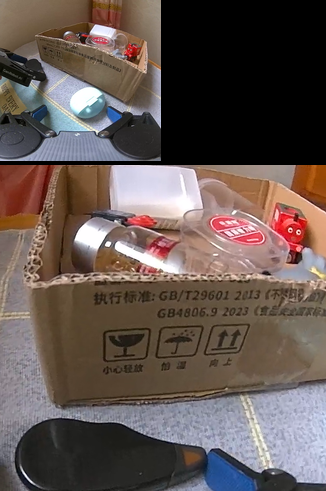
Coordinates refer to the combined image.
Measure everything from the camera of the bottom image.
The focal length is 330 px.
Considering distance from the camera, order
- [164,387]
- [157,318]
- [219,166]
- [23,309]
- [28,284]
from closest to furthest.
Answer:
1. [28,284]
2. [157,318]
3. [164,387]
4. [23,309]
5. [219,166]

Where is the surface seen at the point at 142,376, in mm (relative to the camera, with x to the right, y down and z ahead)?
(-10, 23, 157)

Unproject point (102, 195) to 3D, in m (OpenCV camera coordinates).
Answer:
(-0.059, -0.144, 0.327)

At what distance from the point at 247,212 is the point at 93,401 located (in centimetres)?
31.8

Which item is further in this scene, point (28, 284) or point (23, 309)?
point (23, 309)

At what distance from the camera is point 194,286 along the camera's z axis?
0.423 ft

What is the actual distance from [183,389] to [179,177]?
225mm

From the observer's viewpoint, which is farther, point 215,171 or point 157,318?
point 215,171

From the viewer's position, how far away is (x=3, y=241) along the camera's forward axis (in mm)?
295

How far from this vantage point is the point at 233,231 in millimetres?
228

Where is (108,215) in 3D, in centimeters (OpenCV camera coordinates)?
(-3.9, -8.9, 24.4)

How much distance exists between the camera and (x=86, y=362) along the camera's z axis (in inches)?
5.63

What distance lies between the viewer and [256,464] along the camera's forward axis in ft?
0.508

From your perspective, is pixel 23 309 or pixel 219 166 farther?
pixel 219 166

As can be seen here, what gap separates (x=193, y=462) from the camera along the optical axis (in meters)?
0.135

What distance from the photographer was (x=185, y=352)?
15.3 cm

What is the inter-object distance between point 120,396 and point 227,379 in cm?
5.9

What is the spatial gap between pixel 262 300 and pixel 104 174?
0.249m

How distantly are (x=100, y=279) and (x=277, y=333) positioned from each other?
9.3 cm

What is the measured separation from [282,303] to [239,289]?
0.090 feet

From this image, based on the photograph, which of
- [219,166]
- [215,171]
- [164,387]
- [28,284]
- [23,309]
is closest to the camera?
[28,284]

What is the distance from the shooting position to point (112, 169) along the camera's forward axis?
0.290 meters

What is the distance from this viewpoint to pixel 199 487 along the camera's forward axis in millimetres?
138
